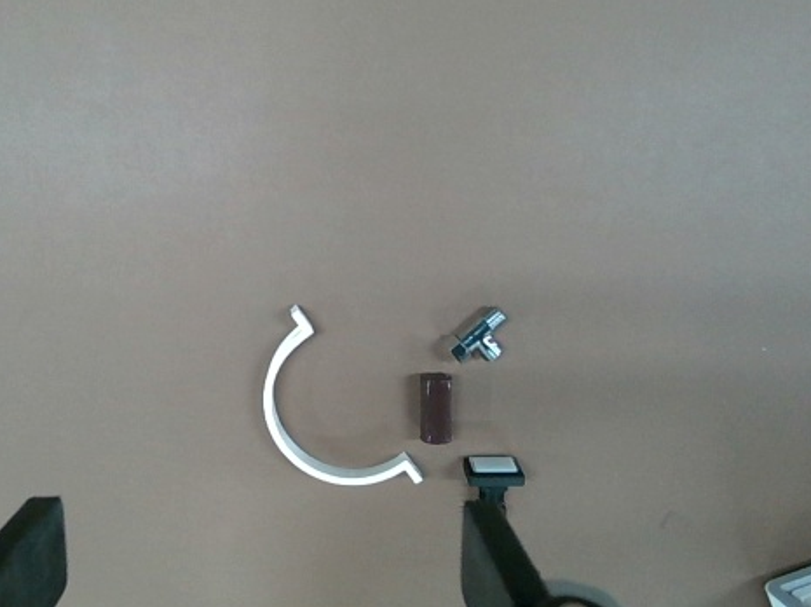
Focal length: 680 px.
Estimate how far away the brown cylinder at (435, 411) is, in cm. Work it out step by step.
Real span ≈ 6.4 cm
Endpoints: (435, 374), (435, 443)
Span in the image = 443 - 374 = 69 px
Depth = focal length · real span / span in the image = 680 · 6.4 / 69 = 63.1 cm
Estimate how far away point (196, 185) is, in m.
0.626
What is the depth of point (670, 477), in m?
0.640
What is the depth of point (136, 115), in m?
0.620
